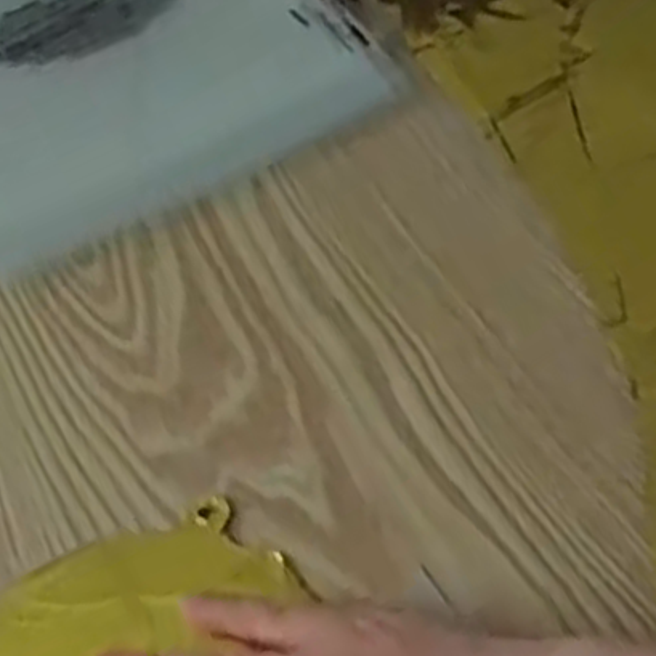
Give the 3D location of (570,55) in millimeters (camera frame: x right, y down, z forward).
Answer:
(115, -129, 561)

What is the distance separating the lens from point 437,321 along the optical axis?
0.48 m

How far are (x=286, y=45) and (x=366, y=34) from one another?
1.50 inches

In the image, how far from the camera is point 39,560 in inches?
16.79

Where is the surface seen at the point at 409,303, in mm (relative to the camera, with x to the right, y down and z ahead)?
(33, -10, 484)

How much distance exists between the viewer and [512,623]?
403mm

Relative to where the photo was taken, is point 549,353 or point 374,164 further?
point 374,164

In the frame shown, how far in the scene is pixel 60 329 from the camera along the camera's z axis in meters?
0.48

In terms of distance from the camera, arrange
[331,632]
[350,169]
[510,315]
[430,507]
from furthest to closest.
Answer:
[350,169]
[510,315]
[430,507]
[331,632]

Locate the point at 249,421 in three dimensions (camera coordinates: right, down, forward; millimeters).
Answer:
(-30, 35, 456)

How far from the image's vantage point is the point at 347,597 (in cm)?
41.2

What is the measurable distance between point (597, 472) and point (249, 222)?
0.18 m

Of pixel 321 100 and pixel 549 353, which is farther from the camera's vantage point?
pixel 321 100

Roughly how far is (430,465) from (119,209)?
18.4 centimetres

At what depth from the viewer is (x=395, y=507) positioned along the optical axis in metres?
0.43

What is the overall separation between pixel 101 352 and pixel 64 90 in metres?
0.15

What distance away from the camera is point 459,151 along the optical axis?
1.731 feet

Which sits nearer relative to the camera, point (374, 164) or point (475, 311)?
point (475, 311)

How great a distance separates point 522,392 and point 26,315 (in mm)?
202

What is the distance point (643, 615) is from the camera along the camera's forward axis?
0.40m

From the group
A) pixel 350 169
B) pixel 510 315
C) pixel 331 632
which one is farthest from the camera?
pixel 350 169

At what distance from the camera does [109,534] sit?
43.0cm

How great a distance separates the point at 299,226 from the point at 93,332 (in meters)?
0.10
